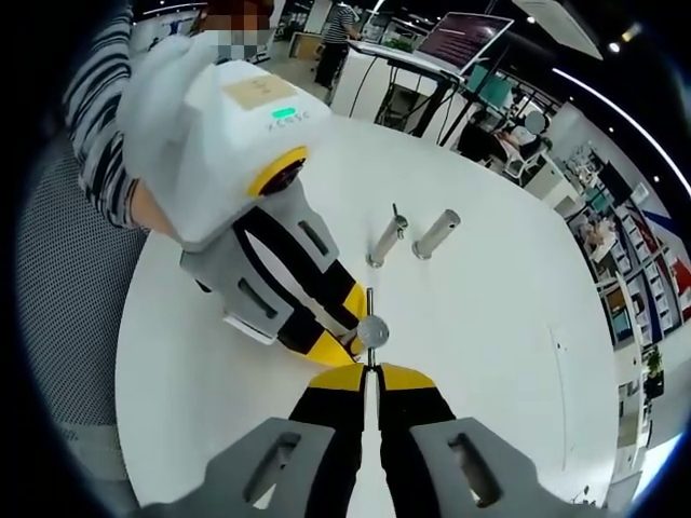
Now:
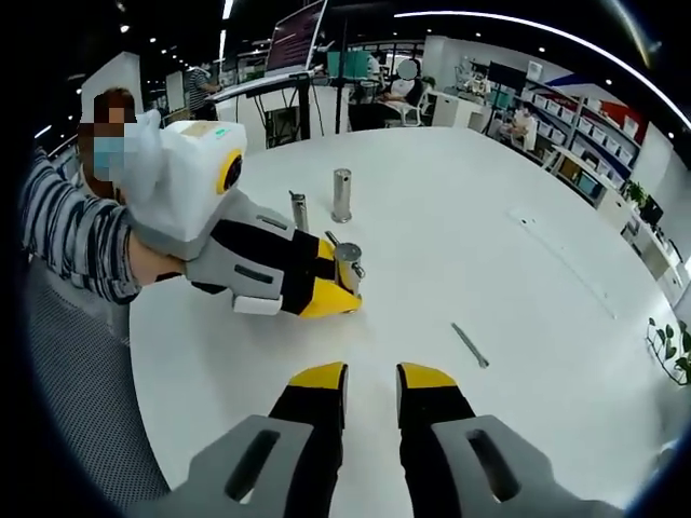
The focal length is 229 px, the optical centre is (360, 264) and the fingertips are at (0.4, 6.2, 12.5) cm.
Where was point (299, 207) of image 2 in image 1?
[398, 233]
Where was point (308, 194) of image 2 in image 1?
[407, 220]
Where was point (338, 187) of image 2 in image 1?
[439, 225]
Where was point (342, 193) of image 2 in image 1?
[439, 233]
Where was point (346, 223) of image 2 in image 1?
[421, 261]
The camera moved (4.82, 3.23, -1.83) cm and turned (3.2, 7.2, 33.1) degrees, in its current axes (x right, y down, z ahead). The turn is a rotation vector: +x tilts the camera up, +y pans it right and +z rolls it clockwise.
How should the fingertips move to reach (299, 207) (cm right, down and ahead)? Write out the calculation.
In image 1: (398, 233)
Lens distortion: small
Without the rotation = (398, 233) rotated by (-3.2, -7.2, -33.1) degrees = (351, 238)
Parallax in x = 351 - 299 = 52 px
Pixels from centre = 351 - 360 = -9 px
Depth = (focal length * move right - pixels from centre * move ahead) / parallax = (229 * 4.82 - (-9) * (-1.83)) / 52 = (1103.78 - 16.47) / 52 = 1087.31 / 52 = 20.9 cm
Right of the camera ~ -5.8 cm
Down from the camera ~ -5.4 cm
Offset = (right, down, depth) - fingertips = (-5.8, -5.4, 20.9) - (0.4, 6.2, 12.5) = (-6.2, -11.6, 8.4) cm
Would the fingertips close on that exact spot? no
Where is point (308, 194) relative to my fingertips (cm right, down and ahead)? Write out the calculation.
In image 1: (407, 220)
Lens distortion: too large to triangulate
Depth by eye ~ 32.2 cm
Right of the camera ~ -7.8 cm
Down from the camera ~ -10.3 cm
Offset = (right, down, depth) - fingertips = (-7.8, -10.3, 32.2) - (0.4, 6.2, 12.5) = (-8.2, -16.5, 19.7) cm
Would the fingertips close on that exact spot? no
